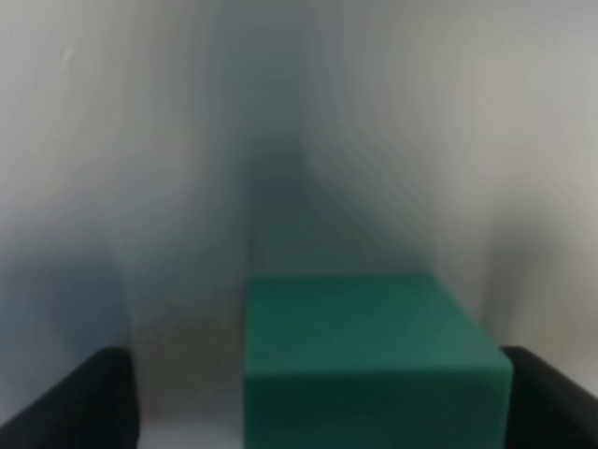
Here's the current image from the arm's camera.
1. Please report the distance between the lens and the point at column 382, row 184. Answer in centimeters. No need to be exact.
14
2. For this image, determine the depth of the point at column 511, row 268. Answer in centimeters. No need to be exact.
15
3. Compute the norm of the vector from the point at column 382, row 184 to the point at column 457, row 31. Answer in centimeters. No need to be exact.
4
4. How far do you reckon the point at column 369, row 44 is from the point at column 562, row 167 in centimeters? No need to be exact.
6
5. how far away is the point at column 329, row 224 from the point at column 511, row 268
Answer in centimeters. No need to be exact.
5
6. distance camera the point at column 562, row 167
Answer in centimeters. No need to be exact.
14
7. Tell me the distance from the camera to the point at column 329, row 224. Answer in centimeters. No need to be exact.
14
